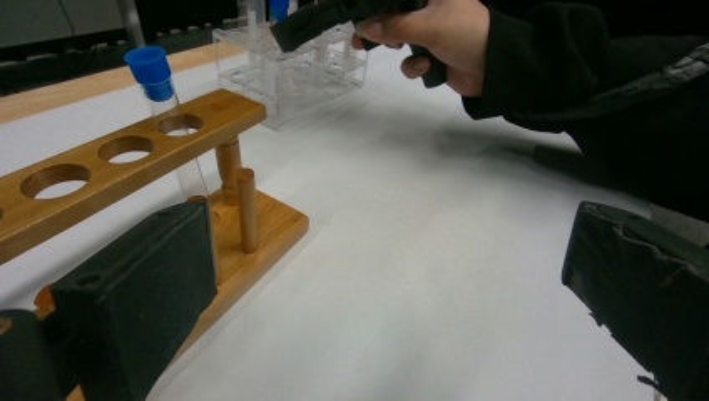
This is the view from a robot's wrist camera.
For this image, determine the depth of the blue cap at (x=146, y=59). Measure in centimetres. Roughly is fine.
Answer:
Roughly 16 cm.
